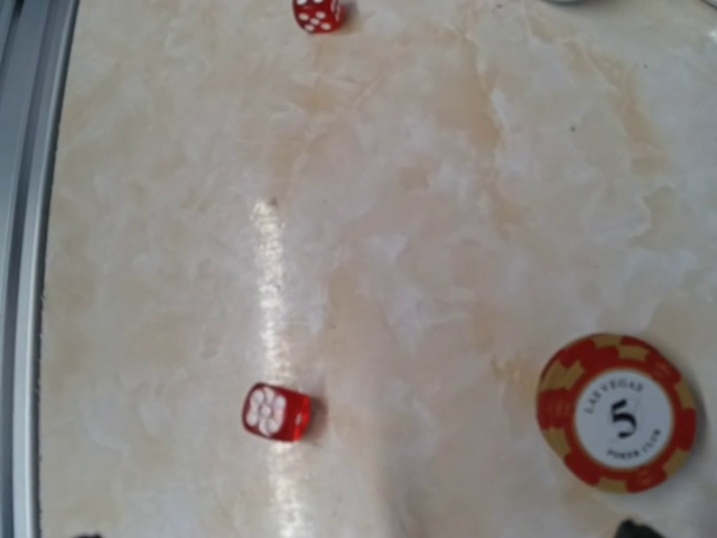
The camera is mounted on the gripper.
Which is the more faraway one, the surface at <280, 151> or the surface at <627, 269>?
=> I think the surface at <280, 151>.
Measure the surface at <314, 355> to the surface at <85, 493>, straight line. Answer in inches.
=> Roughly 4.0 in in a straight line.
What is the distance between the camera and the surface at <85, 493>? Answer in inches.
=> That's 7.5 in.
